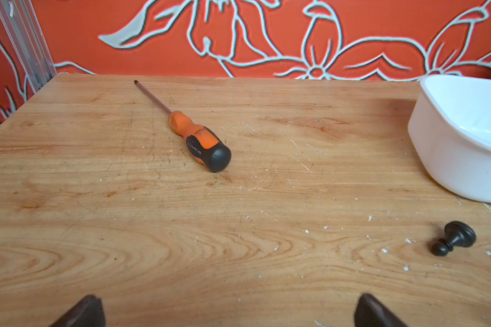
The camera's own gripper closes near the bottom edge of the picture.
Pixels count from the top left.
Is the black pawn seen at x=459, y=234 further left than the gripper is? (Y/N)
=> N
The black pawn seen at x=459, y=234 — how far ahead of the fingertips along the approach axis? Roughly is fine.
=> ~10 cm
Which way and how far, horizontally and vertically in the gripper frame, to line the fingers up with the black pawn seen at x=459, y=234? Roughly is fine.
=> 19 cm right / 6 cm down
